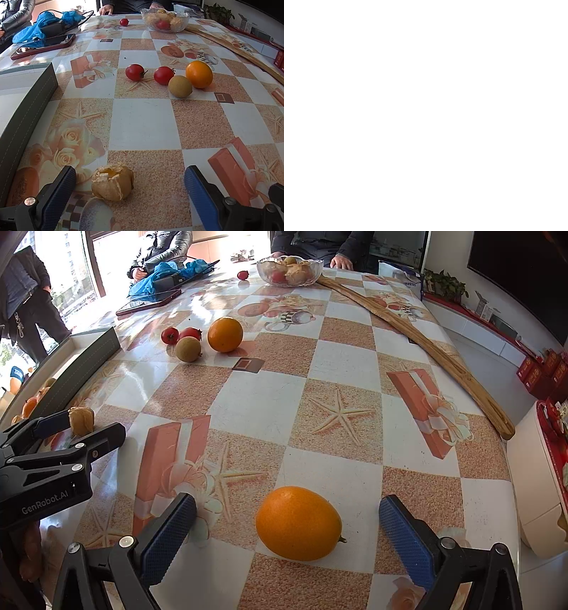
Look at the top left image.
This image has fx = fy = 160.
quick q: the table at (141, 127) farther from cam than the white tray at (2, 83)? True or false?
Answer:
false
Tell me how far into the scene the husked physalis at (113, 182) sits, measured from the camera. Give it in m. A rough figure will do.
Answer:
around 0.09 m
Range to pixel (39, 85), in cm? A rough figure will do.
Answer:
around 14 cm
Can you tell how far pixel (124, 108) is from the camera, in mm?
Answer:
around 166 mm
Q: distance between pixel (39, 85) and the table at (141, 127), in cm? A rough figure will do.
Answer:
around 12 cm
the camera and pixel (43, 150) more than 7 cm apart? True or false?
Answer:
true
